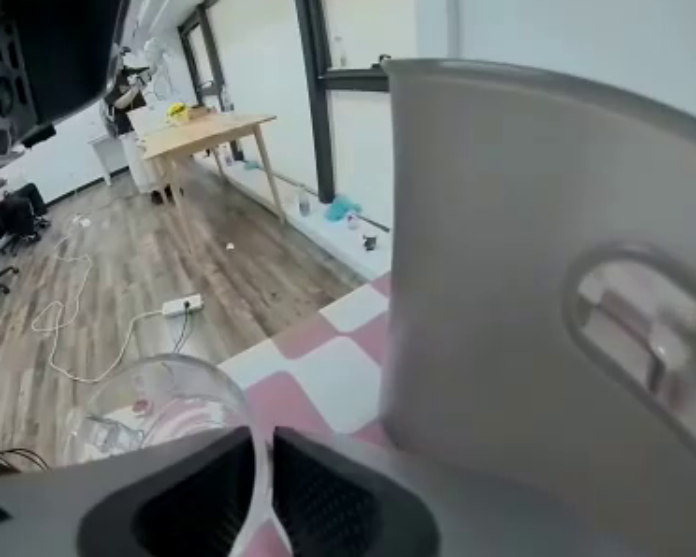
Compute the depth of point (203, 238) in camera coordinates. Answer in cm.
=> 173.8 cm
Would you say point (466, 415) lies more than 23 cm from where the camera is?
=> no
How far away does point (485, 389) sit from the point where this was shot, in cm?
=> 12.2 cm
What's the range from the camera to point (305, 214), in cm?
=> 180.9 cm
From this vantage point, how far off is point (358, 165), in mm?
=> 1590 mm
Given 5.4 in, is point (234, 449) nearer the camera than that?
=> yes
